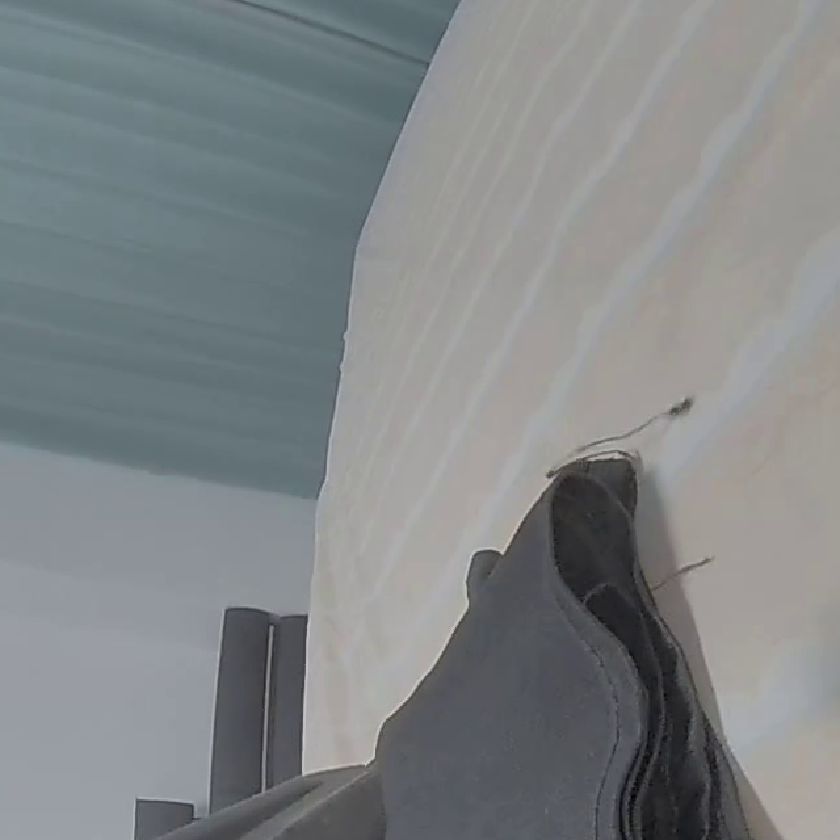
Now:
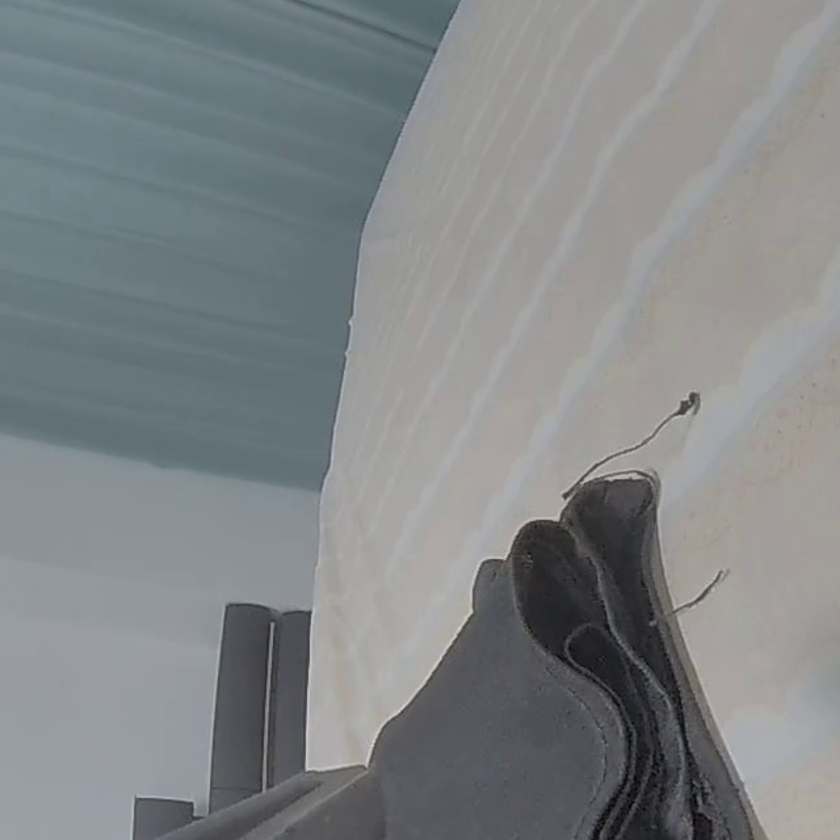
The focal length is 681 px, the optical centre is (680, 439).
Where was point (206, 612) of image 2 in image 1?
[206, 615]
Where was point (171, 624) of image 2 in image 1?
[169, 625]
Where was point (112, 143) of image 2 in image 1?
[110, 156]
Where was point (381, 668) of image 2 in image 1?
[369, 680]
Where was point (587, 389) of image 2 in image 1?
[547, 432]
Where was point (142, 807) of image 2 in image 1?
[143, 809]
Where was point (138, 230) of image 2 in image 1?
[136, 241]
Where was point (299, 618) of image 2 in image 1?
[297, 624]
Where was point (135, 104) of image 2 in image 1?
[133, 117]
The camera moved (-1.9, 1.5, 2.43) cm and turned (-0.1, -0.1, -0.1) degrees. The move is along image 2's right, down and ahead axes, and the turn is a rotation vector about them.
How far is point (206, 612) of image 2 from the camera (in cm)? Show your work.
In image 1: (206, 615)
Lens distortion: too large to triangulate
Estimated depth: about 189.4 cm
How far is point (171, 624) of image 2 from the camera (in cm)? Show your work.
In image 1: (169, 625)
Lens distortion: too large to triangulate
Estimated depth: about 188.0 cm
